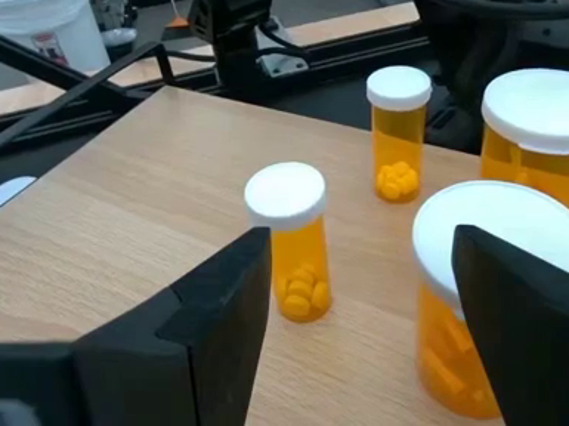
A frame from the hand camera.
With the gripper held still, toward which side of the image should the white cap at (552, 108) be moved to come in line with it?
Left

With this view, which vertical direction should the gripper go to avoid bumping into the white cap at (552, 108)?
Down

